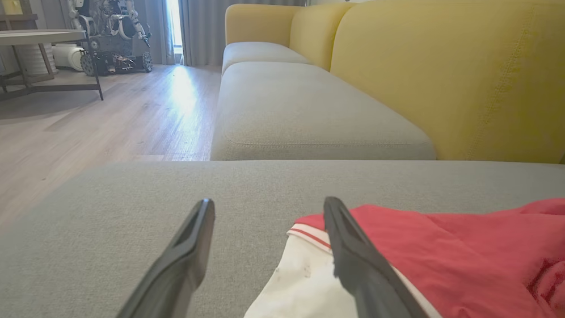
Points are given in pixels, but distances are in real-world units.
[request] How far would I have to move to get from the spot at pixel (91, 297) to the spot at pixel (491, 88) in a straight line? Tell me briefly.
[reply] Around 0.811 m, point to point.
[request] How far would I have to move to get from the spot at pixel (29, 141) to the spot at pixel (142, 130) in a straight line? Tell me briefly.
[reply] Around 0.551 m, point to point.
[request] How far would I have to move to get from the spot at pixel (331, 166) to the spot at pixel (123, 22) in a straight line? Tell me briefly.
[reply] Around 3.369 m, point to point.
[request] please estimate depth for the spot at pixel (142, 130)
Tell me briefly.
[reply] The camera is 1.568 m from the spot at pixel (142, 130).
[request] Verify: the spot at pixel (91, 297) has smaller depth from the camera than the spot at pixel (344, 196).
[reply] Yes.
[request] Are the camera and the spot at pixel (123, 22) separated by more than 6 m?
[reply] No.
[request] What's the camera's distance to the spot at pixel (29, 141)? Tell me briefly.
[reply] Approximately 1.333 m.
[request] Do you think the spot at pixel (331, 166) or the spot at pixel (491, 88) is closer to the camera? Tell me briefly.
[reply] Should be the spot at pixel (331, 166).
